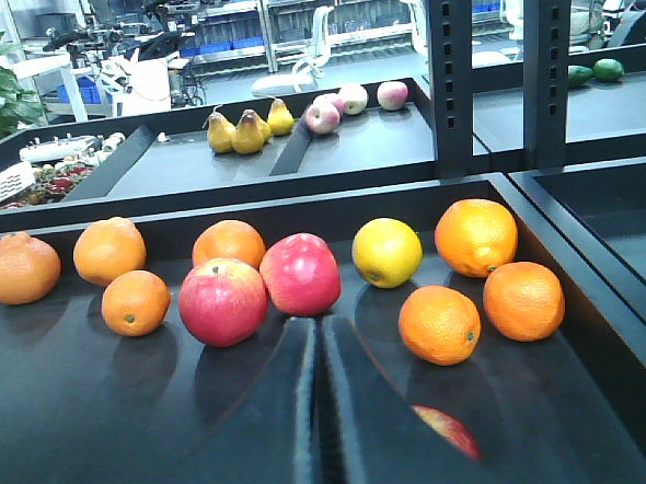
**Find the distance between the spot at (254,332) and the camera. Round it. Reply in plain English.**
That's 24 in.

**So which is further, the spot at (231,356) or the spot at (440,104)? Reply in plain English.**
Probably the spot at (440,104).

**Please report the distance between the lens and the spot at (637,244). Round it. Reply in plain English.**
27 in or so.

**How far is the spot at (289,161) from where the picture was taken? Round it. Reply in plain English.**
Around 44 in.

